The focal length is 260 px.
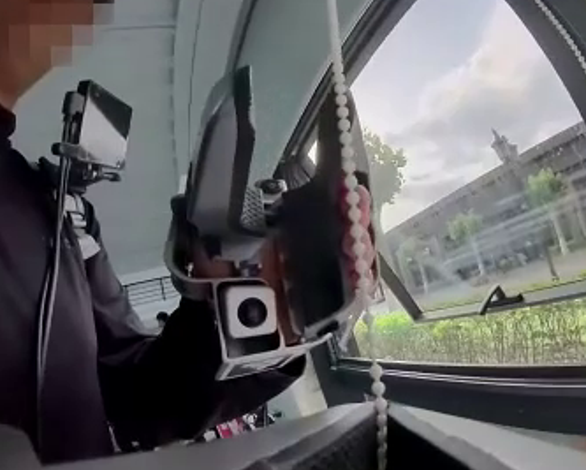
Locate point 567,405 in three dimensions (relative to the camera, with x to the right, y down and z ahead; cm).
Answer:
(31.7, 20.4, 16.3)

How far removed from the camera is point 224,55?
4.286 feet

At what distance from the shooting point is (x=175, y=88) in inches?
65.46

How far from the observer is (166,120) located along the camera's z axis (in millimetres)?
2052

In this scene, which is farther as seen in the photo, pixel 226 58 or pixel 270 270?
pixel 226 58

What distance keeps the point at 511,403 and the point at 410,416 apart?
34.6 centimetres

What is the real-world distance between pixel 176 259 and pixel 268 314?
2.63 inches

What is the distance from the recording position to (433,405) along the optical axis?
0.386 meters

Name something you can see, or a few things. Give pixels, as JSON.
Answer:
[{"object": "chain", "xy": [351, 194]}]

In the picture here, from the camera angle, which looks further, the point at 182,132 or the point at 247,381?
the point at 182,132

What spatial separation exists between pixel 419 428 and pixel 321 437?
0.034 m

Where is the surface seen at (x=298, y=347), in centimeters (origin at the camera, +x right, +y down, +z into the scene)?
(0.1, 7.4, 17.0)

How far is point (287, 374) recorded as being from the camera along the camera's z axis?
0.206 m

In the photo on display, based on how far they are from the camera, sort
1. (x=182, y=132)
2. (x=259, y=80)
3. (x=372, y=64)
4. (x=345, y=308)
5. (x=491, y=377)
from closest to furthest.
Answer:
1. (x=345, y=308)
2. (x=491, y=377)
3. (x=372, y=64)
4. (x=259, y=80)
5. (x=182, y=132)

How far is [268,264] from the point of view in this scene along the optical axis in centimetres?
17.3

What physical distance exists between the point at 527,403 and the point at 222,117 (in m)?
0.440

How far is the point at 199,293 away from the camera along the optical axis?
0.557 feet

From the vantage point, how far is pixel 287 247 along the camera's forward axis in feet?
0.545
